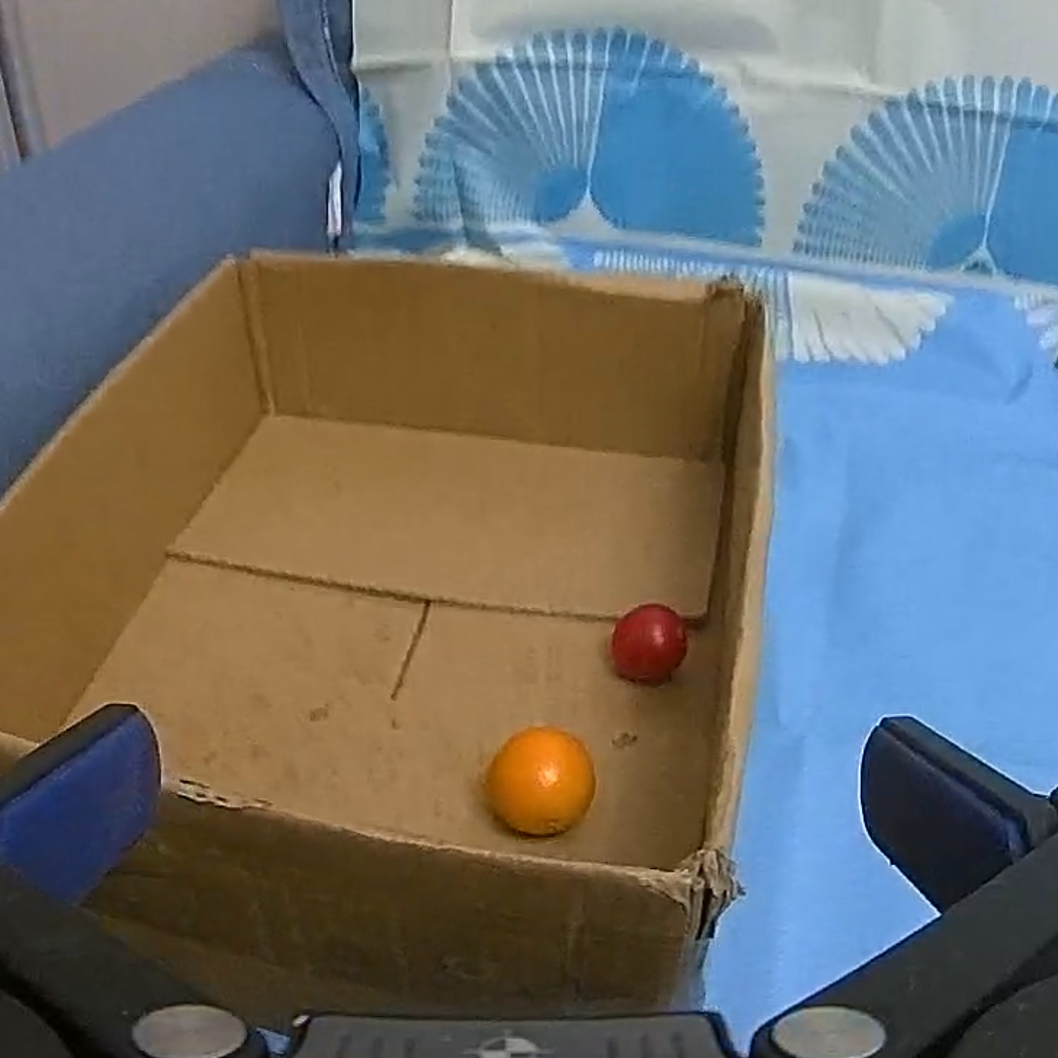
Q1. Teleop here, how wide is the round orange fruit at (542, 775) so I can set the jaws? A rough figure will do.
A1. 4 cm

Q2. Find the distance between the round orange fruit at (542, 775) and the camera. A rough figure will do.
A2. 36 cm

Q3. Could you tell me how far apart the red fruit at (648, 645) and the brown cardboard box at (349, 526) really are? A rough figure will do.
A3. 17 cm

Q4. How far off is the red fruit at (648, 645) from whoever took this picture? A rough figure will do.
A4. 44 cm

